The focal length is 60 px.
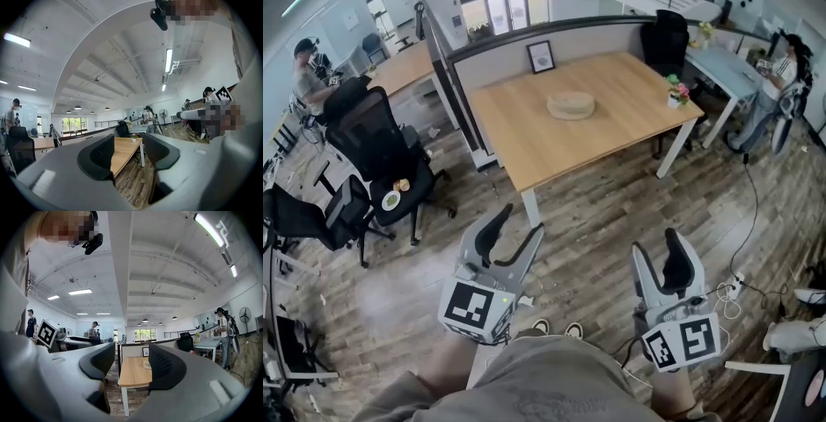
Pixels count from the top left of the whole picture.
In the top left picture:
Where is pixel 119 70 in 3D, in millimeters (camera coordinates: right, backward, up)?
(-597, -3074, 1847)

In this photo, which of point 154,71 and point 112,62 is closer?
point 112,62

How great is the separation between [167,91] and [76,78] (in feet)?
23.875

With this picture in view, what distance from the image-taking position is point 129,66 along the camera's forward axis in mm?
2582

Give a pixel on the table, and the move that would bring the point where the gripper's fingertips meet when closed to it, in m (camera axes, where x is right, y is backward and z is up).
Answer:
(125,149), offset (-0.085, -0.735, -0.658)

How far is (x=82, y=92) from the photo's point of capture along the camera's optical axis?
4157 mm

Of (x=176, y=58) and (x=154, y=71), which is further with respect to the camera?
(x=154, y=71)

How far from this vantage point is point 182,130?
2740 mm

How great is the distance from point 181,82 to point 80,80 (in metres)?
7.210

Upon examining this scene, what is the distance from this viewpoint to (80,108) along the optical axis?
143.08 inches

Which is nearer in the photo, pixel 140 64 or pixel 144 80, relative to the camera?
pixel 140 64

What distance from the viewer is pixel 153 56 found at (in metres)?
2.201

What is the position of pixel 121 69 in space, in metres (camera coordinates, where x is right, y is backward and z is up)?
(-0.507, -3.071, 1.866)

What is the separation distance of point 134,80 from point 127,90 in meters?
1.869

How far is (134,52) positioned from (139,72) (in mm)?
1120

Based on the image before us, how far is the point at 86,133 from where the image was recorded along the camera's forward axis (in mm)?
1023

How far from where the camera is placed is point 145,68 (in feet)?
9.722

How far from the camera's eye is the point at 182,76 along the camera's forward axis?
3217 millimetres
